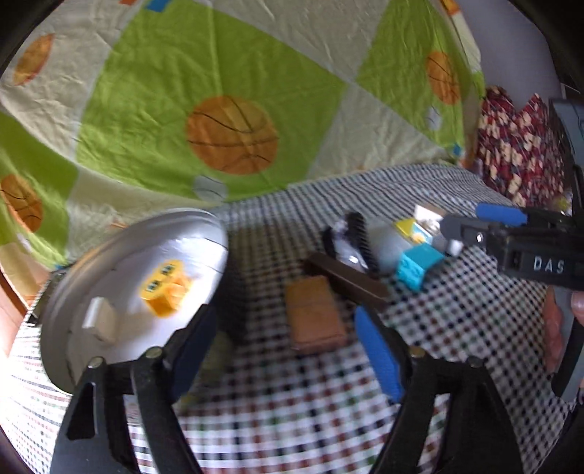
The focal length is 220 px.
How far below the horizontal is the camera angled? Around 33 degrees
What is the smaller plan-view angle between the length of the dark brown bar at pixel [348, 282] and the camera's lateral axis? Around 45 degrees
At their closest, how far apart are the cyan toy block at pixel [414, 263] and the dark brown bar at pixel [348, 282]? Around 34 millimetres
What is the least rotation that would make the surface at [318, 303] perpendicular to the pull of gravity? Around 3 degrees
